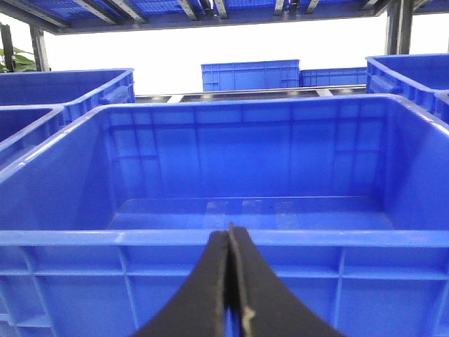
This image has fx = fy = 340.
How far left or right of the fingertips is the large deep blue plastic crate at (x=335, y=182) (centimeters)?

Roughly 16.8 centimeters to the right.

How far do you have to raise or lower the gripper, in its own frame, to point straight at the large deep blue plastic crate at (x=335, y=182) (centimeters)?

Move the gripper 14.6 centimeters down.

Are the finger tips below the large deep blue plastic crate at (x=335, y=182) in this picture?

Yes.

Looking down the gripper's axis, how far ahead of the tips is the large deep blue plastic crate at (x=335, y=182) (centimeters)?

Approx. 38.9 centimeters.

